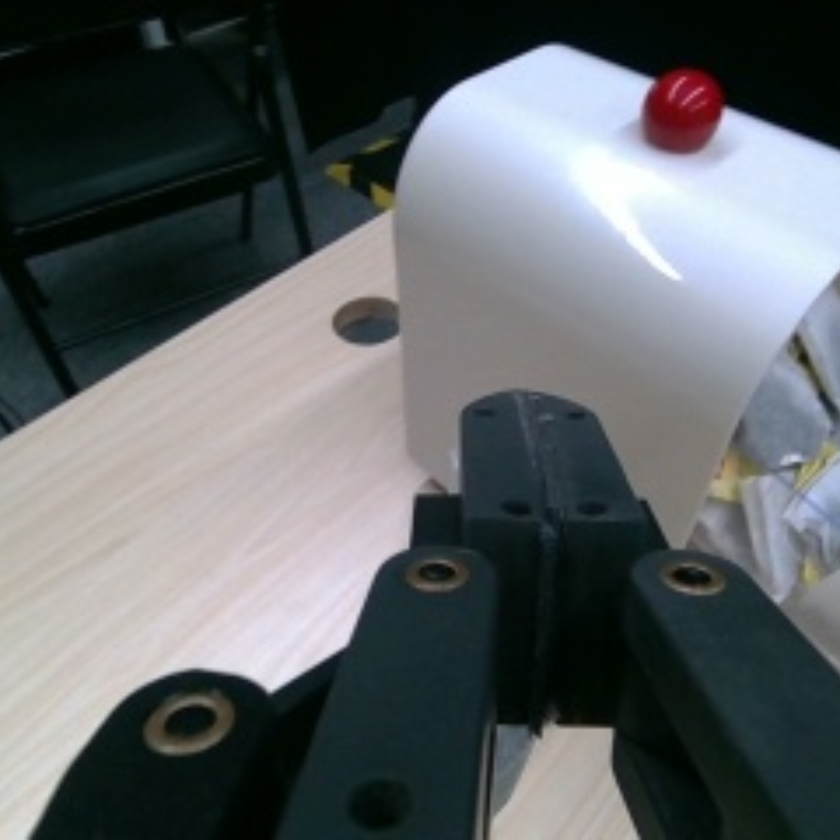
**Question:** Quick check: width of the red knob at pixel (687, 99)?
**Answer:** 2.5 centimeters

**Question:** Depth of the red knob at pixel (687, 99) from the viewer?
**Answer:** 24.1 centimeters

